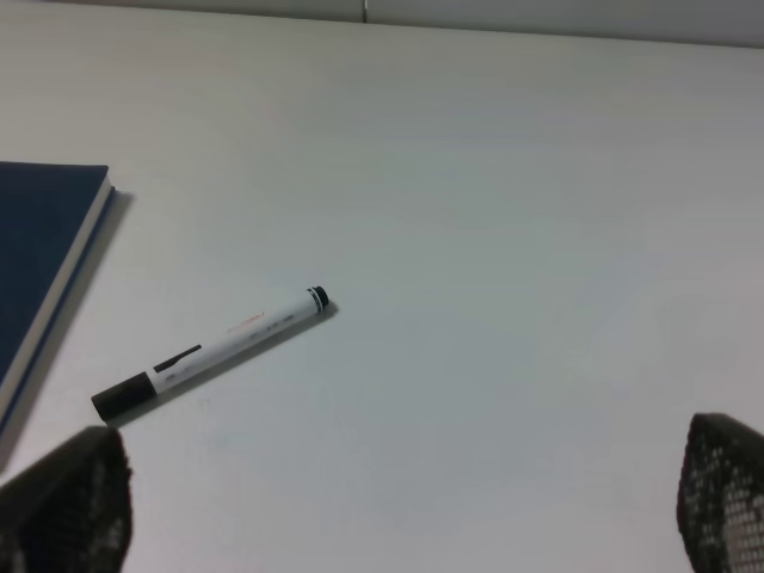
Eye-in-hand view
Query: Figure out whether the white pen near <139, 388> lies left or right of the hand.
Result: left
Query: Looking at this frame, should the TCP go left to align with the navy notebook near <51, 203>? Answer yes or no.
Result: Yes.
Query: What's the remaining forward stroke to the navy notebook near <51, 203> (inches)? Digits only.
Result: 14.3
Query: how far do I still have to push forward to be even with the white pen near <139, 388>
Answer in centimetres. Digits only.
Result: 24.9
